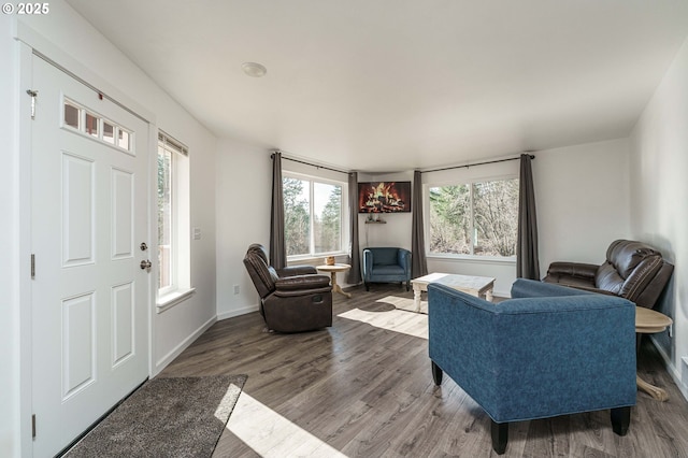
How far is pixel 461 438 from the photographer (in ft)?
5.29

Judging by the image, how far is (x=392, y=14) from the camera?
1635 millimetres

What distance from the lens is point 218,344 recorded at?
9.84 feet

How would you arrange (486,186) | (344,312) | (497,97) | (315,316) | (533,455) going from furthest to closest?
(486,186)
(344,312)
(315,316)
(497,97)
(533,455)

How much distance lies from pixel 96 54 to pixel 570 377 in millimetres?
3313

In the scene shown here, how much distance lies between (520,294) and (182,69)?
124 inches

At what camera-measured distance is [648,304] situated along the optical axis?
2.30 m

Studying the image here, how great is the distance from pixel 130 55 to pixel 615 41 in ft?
10.9

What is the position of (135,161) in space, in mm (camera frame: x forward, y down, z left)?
(2148, -505, 1563)

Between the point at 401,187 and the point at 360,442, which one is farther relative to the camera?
the point at 401,187

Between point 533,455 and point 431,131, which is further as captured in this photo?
point 431,131

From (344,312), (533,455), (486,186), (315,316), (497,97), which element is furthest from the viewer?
(486,186)

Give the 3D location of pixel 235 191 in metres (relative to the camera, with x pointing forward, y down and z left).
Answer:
(4.04, -0.52, 1.52)

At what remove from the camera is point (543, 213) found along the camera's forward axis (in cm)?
454

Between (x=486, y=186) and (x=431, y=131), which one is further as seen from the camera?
(x=486, y=186)

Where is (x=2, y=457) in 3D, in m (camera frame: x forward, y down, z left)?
(1.27, 1.01, 1.51)

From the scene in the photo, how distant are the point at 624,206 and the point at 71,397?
6.01 metres

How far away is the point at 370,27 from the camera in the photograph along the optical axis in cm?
174

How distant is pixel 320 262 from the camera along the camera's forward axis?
5.39 metres

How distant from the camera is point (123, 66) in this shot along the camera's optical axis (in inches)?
80.4

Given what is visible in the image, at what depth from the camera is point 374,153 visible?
468 cm

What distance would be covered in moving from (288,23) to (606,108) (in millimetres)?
3287

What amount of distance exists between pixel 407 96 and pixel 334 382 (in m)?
2.55
